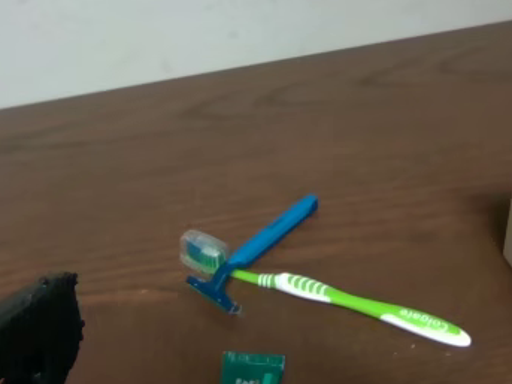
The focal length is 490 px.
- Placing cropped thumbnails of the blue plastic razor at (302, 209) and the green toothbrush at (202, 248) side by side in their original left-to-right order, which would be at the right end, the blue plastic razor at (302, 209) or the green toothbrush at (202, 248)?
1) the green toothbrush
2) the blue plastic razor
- 2
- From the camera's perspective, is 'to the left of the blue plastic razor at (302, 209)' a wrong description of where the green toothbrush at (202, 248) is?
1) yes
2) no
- 2
